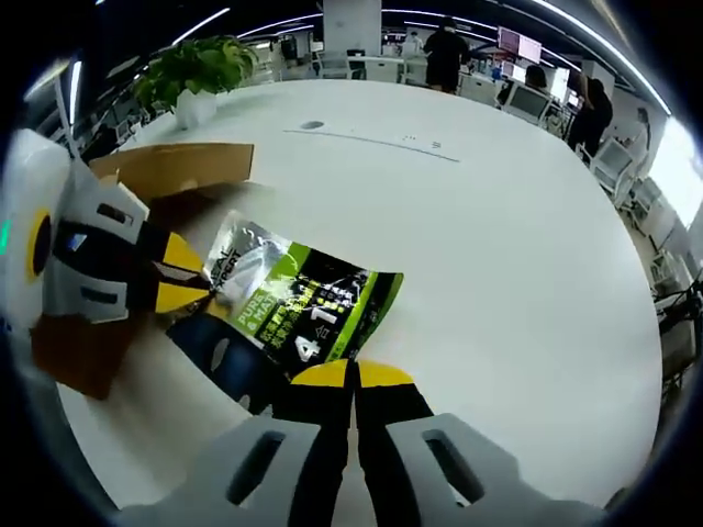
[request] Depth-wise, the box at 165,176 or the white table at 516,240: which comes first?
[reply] box
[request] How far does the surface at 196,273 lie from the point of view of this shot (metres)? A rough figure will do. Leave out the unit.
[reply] 0.14
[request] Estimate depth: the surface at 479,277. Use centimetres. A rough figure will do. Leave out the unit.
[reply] 16
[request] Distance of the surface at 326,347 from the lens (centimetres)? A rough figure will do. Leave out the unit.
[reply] 13
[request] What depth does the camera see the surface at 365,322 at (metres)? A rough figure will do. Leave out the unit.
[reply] 0.14
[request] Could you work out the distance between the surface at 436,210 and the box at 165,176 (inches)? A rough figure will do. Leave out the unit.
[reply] 9
